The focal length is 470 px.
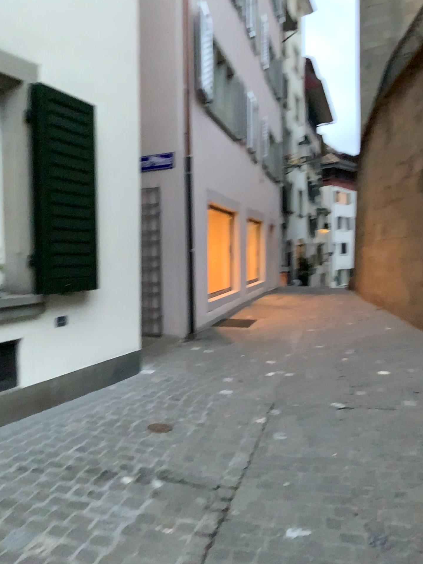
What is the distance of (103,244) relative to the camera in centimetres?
433

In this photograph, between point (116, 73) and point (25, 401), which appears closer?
point (25, 401)

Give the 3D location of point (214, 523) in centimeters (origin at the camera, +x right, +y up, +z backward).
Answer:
(1, -115, -227)

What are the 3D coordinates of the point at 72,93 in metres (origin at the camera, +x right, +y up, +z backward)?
(-1.16, 1.57, -3.89)

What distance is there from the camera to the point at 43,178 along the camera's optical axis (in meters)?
3.48

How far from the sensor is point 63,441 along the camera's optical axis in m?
3.09

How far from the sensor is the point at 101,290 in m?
4.33

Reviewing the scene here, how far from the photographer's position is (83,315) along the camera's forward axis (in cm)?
412

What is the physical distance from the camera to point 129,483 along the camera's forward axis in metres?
2.61

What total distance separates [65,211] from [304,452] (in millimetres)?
2513

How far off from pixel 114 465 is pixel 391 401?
2273mm

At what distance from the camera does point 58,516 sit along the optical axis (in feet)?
7.44

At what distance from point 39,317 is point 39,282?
0.31m

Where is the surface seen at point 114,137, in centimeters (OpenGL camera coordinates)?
(-92, 136, -444)

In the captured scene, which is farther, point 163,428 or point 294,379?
point 294,379

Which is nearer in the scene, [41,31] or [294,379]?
[41,31]

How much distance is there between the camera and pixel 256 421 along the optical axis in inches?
140

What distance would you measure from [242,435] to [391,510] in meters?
1.21

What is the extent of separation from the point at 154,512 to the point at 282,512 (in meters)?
0.64

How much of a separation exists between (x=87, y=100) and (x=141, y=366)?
2.64 meters

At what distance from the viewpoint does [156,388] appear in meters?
4.30
